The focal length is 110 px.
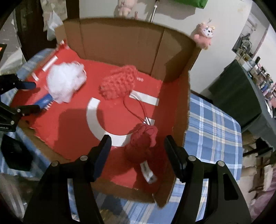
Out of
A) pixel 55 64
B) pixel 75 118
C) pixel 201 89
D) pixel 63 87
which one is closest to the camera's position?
pixel 63 87

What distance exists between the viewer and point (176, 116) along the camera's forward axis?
175 millimetres

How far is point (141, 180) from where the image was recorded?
0.145m

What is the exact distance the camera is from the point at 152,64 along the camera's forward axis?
0.238 m

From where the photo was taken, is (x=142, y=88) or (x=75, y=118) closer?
(x=75, y=118)

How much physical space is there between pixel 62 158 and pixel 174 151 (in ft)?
0.554

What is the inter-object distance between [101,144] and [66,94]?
0.483 feet

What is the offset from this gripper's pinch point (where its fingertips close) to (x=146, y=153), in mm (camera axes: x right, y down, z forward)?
(12, 26, 16)

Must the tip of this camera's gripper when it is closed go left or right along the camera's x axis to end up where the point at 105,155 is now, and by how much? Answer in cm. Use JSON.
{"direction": "left", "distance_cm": 3.0}

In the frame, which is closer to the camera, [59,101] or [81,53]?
[59,101]

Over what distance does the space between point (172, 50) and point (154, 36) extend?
4.8 centimetres

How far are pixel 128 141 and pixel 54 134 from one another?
149 mm

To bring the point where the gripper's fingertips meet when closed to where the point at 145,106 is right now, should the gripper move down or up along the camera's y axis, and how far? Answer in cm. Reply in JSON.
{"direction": "up", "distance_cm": 4.5}

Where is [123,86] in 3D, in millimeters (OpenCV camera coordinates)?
(-27, -45, 200)

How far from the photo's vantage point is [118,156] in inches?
6.48

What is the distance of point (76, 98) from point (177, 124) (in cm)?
20.6

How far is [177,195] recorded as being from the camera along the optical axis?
0.138 metres

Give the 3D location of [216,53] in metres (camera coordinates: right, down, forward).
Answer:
(0.793, -0.561, 0.725)

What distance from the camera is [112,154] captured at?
16.4 centimetres

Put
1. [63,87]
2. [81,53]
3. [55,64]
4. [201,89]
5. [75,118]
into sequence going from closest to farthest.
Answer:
[63,87], [75,118], [55,64], [81,53], [201,89]

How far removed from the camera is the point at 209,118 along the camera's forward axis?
0.234m

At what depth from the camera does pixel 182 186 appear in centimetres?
14.8

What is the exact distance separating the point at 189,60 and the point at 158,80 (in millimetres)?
99

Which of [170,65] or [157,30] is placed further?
[170,65]

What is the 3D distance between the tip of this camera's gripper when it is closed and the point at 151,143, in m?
0.034

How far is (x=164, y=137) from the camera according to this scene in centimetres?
17.3

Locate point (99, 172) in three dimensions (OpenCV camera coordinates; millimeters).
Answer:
(-30, 50, 72)
